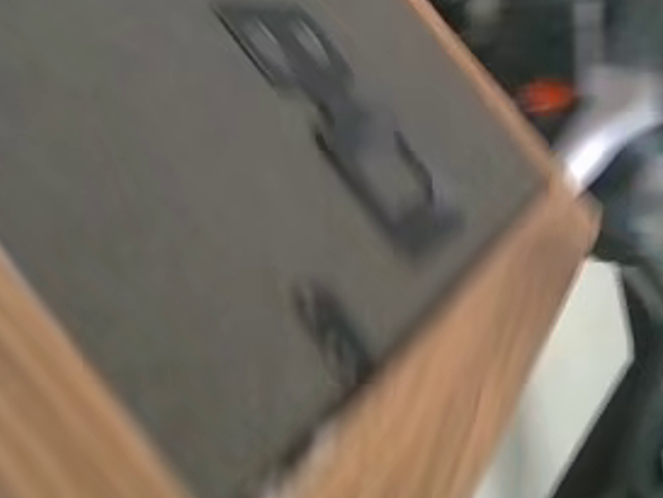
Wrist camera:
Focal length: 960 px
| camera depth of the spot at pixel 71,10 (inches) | 5.0 |
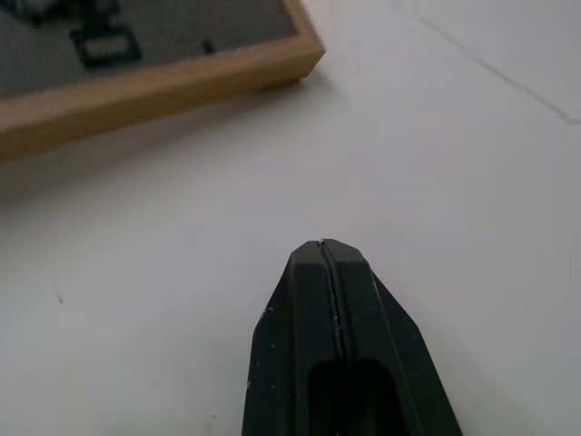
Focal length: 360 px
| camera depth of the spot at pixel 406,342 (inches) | 2.5 |
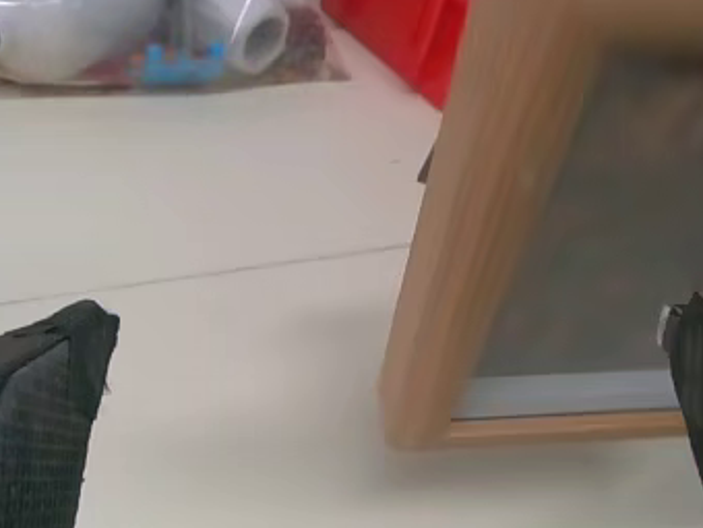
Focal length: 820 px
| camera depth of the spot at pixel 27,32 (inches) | 15.3 |
